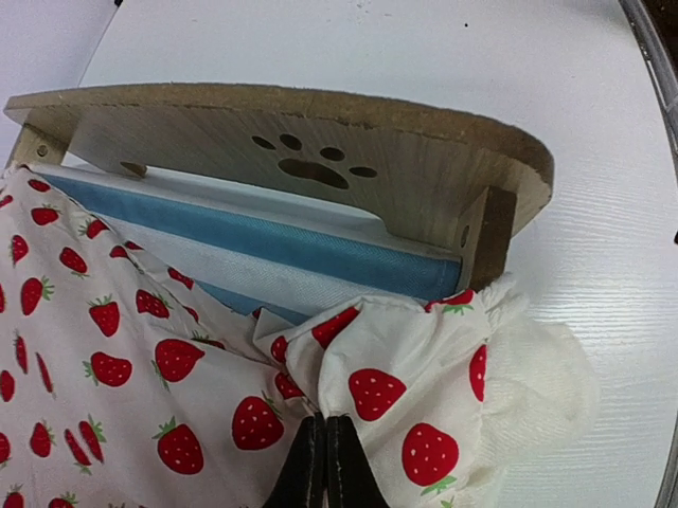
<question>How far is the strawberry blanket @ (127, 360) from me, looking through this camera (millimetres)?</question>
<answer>Estimated at 128 millimetres.</answer>
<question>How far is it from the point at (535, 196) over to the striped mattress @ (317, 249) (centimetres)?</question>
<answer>My estimate is 9.3 centimetres.</answer>
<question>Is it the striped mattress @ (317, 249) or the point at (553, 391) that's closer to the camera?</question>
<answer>I'd say the point at (553, 391).</answer>
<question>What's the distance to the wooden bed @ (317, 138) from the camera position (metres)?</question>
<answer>0.134 metres or so.</answer>
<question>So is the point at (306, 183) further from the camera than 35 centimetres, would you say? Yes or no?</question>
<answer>no</answer>
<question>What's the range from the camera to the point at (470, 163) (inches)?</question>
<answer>It's about 4.6 inches away.</answer>
